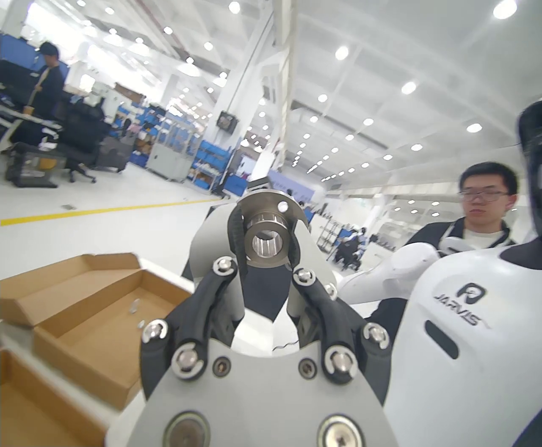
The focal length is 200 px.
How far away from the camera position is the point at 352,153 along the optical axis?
7.459m

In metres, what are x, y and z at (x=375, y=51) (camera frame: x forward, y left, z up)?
(3.931, -2.301, 3.614)

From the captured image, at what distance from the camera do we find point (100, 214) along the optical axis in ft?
7.863

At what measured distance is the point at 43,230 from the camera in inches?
65.67

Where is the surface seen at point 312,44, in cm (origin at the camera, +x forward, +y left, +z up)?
(453.1, -112.8, 427.7)

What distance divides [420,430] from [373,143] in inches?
313.93

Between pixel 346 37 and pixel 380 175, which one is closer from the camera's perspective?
pixel 346 37

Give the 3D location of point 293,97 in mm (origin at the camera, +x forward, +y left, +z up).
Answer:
(6755, -986, 4372)

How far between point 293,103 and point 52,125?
22.247ft

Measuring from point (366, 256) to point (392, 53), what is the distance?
5.216 metres

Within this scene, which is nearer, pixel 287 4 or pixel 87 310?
pixel 87 310

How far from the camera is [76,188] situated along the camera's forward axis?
2694 millimetres

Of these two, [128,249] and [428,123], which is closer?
[128,249]

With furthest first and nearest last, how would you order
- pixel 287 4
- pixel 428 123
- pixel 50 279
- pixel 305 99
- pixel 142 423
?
pixel 305 99
pixel 428 123
pixel 287 4
pixel 50 279
pixel 142 423

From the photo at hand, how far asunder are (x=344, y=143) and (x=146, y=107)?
258.41 inches

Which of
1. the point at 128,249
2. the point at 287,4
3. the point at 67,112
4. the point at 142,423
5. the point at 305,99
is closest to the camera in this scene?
the point at 142,423

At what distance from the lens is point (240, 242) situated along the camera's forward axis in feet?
0.408

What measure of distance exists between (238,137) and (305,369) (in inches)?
253.64

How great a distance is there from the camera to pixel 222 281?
0.084 metres

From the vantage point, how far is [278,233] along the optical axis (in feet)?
0.426

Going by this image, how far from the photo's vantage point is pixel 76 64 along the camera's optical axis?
4.456 metres

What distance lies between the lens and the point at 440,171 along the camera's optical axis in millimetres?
5844

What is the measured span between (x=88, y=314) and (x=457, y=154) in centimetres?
763.1
